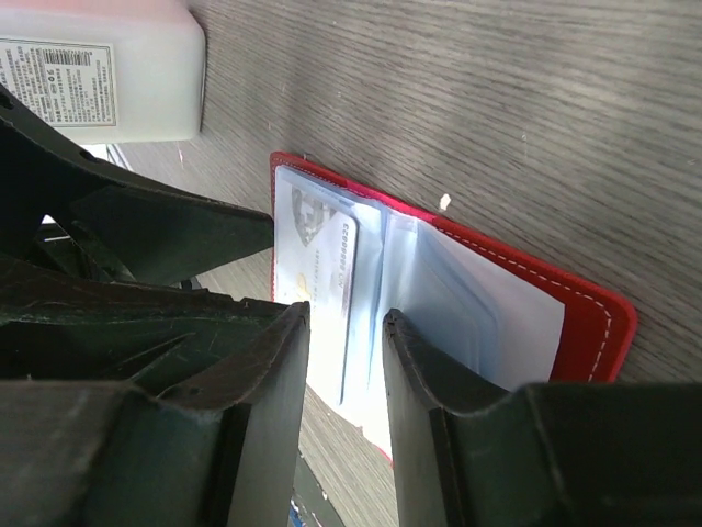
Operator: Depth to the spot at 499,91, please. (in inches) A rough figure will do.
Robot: 4
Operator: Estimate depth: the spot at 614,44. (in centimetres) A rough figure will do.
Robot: 8
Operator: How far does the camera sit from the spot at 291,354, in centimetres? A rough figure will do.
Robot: 10
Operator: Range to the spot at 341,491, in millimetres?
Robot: 222
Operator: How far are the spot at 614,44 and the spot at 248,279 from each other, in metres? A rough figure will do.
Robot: 0.23
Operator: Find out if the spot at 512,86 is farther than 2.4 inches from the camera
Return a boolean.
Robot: True
